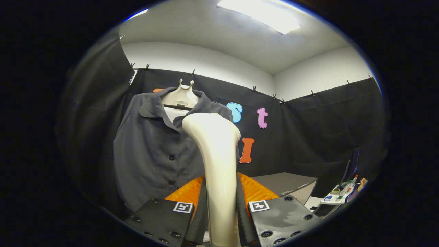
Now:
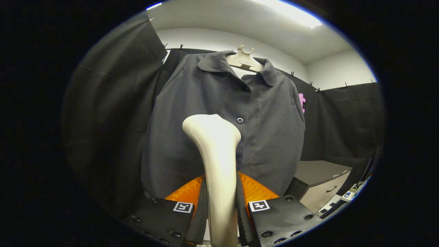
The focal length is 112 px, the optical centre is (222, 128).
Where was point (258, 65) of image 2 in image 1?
[193, 100]
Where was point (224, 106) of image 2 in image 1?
[159, 148]
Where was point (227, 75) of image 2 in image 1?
[161, 120]
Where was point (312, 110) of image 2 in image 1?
[276, 123]
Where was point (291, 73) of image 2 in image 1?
[253, 88]
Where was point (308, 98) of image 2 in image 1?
[271, 112]
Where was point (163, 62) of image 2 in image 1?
[130, 83]
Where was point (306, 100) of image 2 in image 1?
[269, 114]
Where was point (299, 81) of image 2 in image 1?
[262, 95]
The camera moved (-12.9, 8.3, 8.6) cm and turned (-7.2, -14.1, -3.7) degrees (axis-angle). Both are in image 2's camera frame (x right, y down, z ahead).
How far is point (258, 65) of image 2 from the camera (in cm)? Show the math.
Same point in image 1: (193, 100)
Lens distortion: too large to triangulate
Depth by eye ≈ 33.3 cm
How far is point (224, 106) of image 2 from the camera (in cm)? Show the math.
Same point in image 1: (159, 148)
Lens distortion: too large to triangulate
Depth by eye ≈ 27.8 cm
